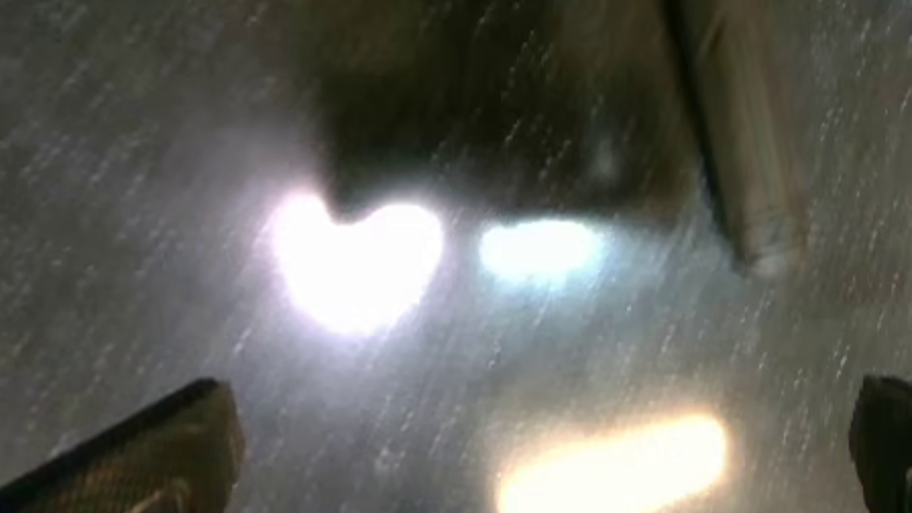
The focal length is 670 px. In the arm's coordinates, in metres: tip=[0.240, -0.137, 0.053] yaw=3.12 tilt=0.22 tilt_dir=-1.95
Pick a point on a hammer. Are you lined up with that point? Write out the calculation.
Hammer: pixel (725, 80)
Going straight down, the gripper lands at: (531, 256)
Gap right in the image ≈ 0.037 m
Gap up in the image ≈ 0.041 m
Image right, in the arm's axes = (cos(yaw), sin(yaw)) = (cos(3.12), sin(3.12)) = (-1.000, 0.022)
Image up, in the arm's axes = (-sin(yaw), cos(yaw)) = (-0.022, -1.000)
Move = gap right × image right + gap up × image up = 0.037 × (-1.000, 0.022) + 0.041 × (-0.022, -1.000) = (-0.038, -0.040) m
New position = tip + move = (0.240, -0.137) + (-0.038, -0.040) = (0.202, -0.177) m
Length of the move = √((-0.038)² + (-0.040)²) = 0.055 m
Lined up (within 0.02 m)? 0.055 ≥ 0.02, so no
